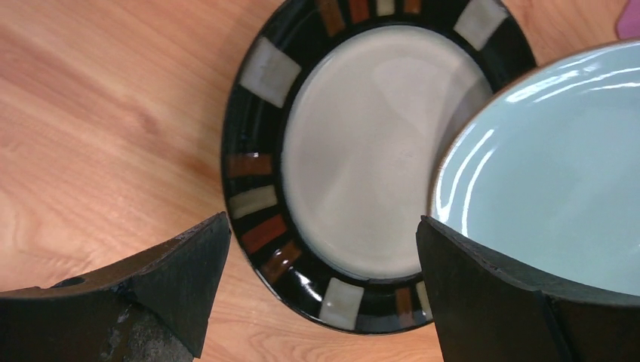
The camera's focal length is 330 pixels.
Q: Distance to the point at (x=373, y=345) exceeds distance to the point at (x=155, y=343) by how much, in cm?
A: 15.4 centimetres
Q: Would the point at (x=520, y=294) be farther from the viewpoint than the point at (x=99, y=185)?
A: No
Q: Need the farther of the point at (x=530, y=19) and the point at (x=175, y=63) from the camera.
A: The point at (x=530, y=19)
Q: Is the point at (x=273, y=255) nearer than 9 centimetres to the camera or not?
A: No
